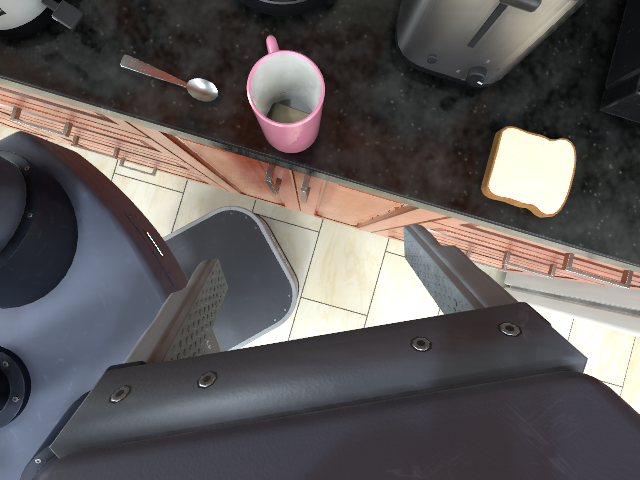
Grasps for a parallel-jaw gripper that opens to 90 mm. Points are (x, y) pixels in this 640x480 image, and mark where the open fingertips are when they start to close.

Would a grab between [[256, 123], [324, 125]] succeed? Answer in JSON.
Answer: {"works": true}

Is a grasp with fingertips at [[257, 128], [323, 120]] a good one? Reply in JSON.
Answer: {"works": true}

